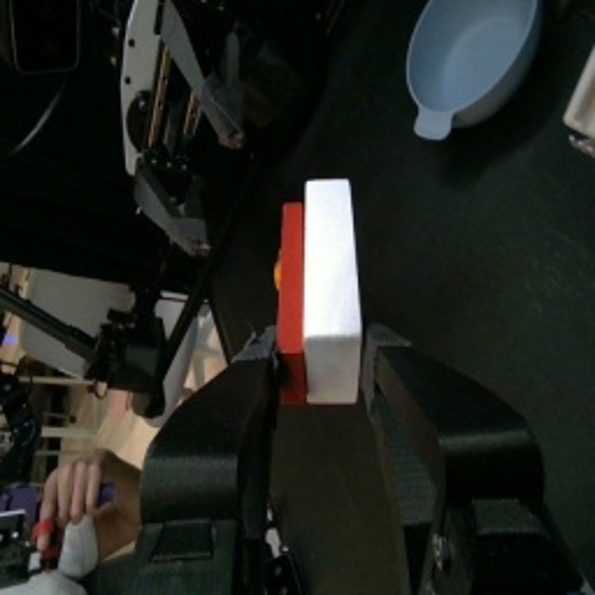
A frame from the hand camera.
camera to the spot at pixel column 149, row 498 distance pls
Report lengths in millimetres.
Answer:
The spot at pixel column 149, row 498 sits about 70 mm away.
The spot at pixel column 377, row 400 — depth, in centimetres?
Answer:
Roughly 12.0 cm.
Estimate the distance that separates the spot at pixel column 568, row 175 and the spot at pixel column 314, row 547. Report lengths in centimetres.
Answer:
I get 37.5 cm.
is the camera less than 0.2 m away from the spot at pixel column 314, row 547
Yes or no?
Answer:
No
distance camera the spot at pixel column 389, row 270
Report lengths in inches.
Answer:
About 15.7 in from the camera.
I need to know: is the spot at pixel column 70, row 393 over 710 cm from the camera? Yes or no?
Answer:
No
